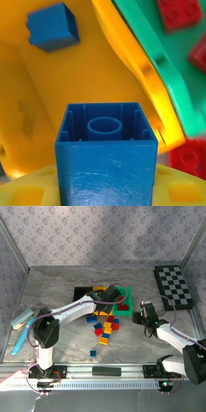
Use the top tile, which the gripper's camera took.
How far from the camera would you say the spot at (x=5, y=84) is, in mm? 177 millimetres
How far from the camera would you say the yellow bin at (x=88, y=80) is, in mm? 213 millimetres
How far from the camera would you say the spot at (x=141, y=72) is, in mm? 128 millimetres
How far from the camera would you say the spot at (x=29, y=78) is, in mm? 223 millimetres
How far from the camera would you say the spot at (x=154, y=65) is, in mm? 125 millimetres
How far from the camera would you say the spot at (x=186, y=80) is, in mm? 192 millimetres
